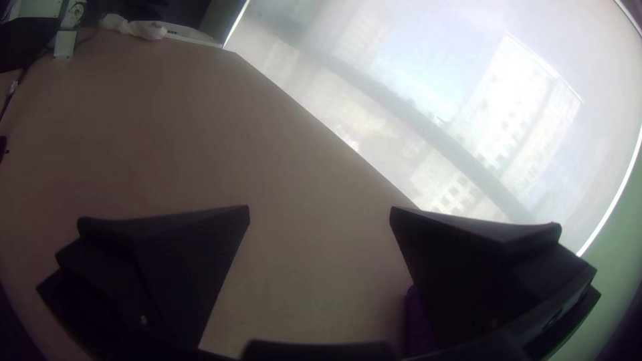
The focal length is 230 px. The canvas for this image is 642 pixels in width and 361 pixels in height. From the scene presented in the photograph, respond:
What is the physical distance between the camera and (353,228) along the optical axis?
326mm

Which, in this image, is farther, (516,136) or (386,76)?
(386,76)

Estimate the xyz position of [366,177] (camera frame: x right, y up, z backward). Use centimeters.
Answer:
(10.1, -5.5, -50.7)

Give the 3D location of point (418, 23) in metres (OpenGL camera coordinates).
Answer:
(0.314, 0.419, -0.610)

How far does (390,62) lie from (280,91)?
0.367 meters

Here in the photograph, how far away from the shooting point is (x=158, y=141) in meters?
0.245

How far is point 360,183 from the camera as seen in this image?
1.525ft

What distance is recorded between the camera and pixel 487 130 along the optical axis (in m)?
0.535

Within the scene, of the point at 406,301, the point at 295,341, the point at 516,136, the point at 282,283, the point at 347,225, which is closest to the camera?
the point at 295,341

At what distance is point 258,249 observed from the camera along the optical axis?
21.3 centimetres

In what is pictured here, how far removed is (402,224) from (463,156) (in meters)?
0.615

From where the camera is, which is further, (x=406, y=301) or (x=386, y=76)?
(x=386, y=76)

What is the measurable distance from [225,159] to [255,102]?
0.264 m

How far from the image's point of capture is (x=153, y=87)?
1.080 feet

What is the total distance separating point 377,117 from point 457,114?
0.836 ft

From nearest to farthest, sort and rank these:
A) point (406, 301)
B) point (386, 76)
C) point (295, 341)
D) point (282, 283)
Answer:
point (295, 341), point (282, 283), point (406, 301), point (386, 76)

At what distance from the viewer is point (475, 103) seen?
1.803 feet

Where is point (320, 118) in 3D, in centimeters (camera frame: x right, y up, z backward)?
(-0.4, 12.5, -82.7)

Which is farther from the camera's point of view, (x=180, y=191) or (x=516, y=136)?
(x=516, y=136)

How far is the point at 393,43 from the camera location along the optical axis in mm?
665

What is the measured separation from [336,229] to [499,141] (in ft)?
1.813

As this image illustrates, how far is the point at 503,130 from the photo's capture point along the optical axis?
508 mm

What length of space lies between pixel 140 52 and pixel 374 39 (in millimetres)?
716
